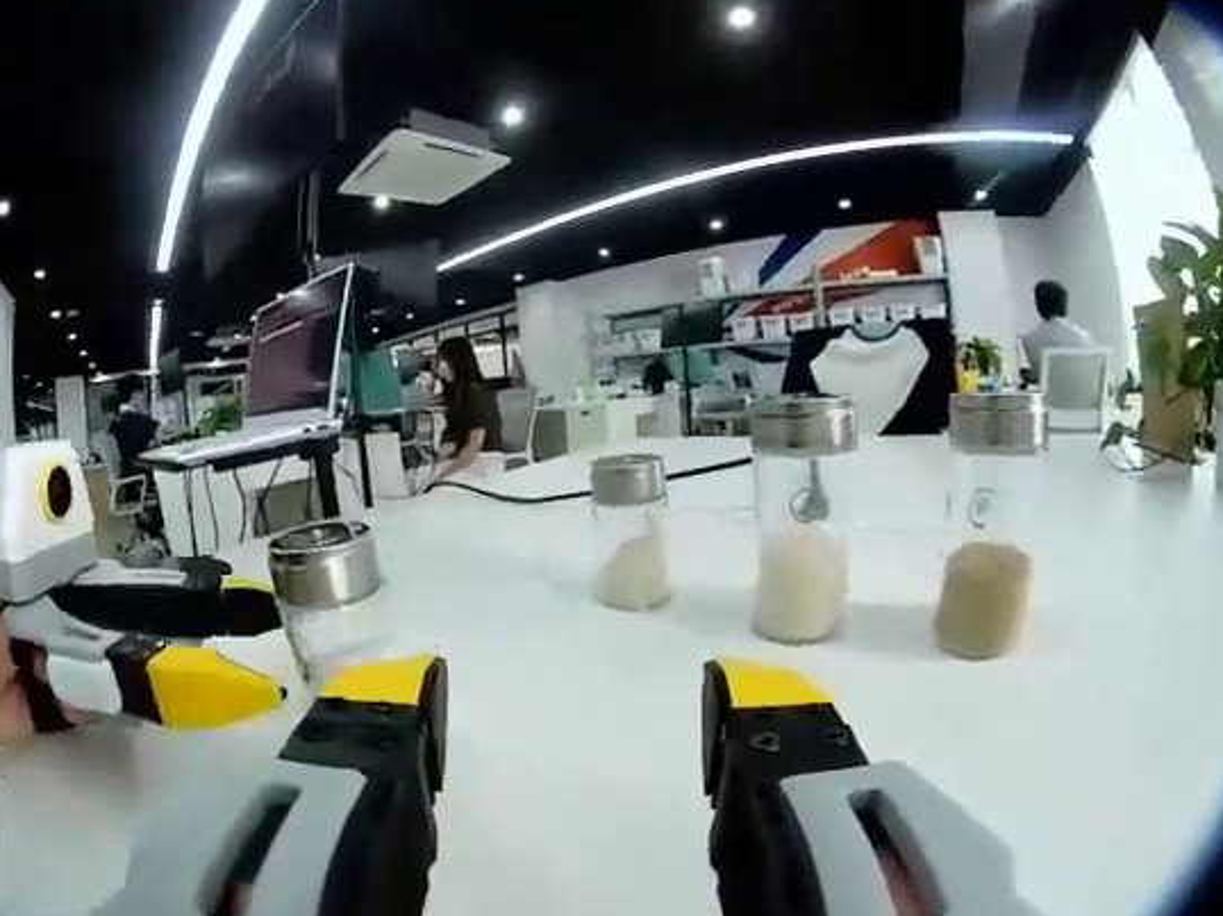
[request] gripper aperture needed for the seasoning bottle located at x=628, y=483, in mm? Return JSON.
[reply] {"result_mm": 39}
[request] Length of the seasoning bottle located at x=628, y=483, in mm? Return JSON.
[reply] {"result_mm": 94}
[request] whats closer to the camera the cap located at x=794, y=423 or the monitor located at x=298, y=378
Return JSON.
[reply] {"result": "cap"}
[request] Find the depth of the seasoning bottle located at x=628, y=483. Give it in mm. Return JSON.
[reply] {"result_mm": 273}
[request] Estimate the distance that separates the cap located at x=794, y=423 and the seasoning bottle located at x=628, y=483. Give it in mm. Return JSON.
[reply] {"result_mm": 103}
